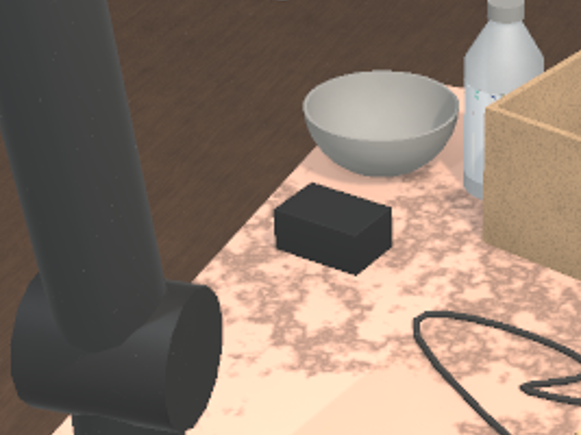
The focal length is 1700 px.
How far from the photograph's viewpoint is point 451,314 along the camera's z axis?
1.259 meters

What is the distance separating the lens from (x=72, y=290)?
0.848 metres

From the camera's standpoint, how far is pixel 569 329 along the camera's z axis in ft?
4.078

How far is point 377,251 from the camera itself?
4.379 feet

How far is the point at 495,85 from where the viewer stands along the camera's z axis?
1.356 meters
